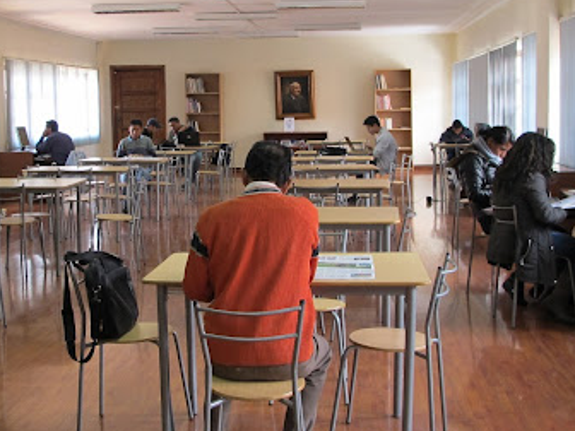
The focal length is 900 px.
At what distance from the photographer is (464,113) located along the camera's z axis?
1623 cm

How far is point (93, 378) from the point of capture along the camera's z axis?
455cm

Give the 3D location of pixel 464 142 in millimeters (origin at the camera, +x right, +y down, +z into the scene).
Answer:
(2449, -1012, 12611)

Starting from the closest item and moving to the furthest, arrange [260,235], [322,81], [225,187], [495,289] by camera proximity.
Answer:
[260,235] → [495,289] → [225,187] → [322,81]

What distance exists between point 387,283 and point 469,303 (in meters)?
3.16

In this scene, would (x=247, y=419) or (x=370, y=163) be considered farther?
(x=370, y=163)

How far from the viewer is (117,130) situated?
1857 centimetres

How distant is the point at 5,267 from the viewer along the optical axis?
721 centimetres

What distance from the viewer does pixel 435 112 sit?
59.4 feet

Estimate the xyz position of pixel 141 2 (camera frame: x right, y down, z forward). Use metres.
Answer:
(-1.98, -2.88, 12.00)

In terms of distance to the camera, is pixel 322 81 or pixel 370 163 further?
pixel 322 81

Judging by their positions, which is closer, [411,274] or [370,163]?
[411,274]

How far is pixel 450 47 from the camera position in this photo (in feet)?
58.9

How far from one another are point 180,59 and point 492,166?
11.7 m

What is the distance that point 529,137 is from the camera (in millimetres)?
5733

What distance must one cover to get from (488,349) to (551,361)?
1.20 feet

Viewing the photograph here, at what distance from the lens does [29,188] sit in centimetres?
757

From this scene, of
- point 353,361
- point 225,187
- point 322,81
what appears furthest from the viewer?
point 322,81

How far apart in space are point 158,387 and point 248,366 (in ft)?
5.08

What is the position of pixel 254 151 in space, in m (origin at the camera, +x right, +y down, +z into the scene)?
(-0.12, -0.23, 3.24)

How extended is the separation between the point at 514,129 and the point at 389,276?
8512 mm

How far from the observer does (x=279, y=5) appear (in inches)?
488

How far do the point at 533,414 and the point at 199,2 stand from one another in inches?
360
